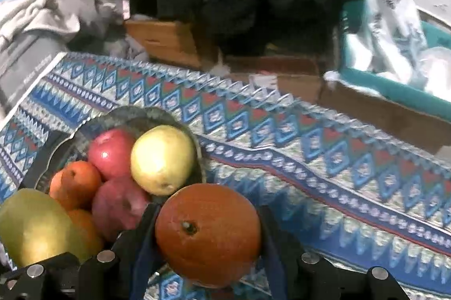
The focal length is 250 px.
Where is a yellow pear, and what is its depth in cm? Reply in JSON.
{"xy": [163, 153], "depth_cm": 23.2}
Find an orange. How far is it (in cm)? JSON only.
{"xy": [208, 228], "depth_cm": 8.5}
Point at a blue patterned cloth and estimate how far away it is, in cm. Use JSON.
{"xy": [364, 198], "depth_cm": 22.6}
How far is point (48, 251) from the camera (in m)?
0.118
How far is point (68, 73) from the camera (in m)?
0.432
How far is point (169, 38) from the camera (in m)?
0.797
